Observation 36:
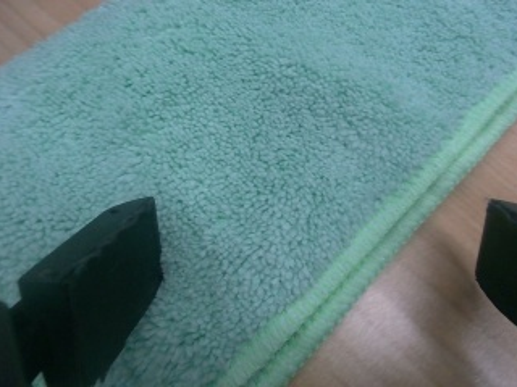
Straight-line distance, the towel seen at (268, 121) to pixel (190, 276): 1.9 inches.
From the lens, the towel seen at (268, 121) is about 4.1 inches away.
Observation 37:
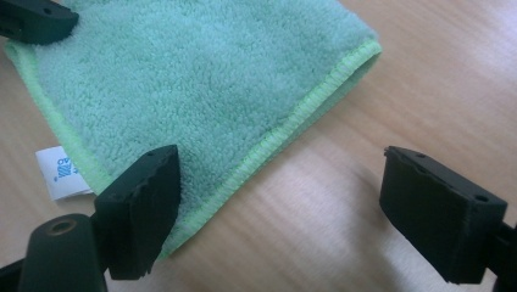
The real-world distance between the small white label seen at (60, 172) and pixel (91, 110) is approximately 1.2 inches.
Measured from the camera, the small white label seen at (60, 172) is 4.3 inches away.
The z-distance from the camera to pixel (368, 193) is 4.2 inches.
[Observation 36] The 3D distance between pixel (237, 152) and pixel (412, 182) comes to 2.0 inches.
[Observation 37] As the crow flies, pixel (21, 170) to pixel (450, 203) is 6.1 inches.
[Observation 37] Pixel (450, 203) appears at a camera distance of 2.5 inches.
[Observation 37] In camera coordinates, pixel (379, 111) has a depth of 4.7 inches.
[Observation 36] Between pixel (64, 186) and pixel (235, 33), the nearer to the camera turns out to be pixel (64, 186).
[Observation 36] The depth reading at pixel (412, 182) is 3.7 inches.
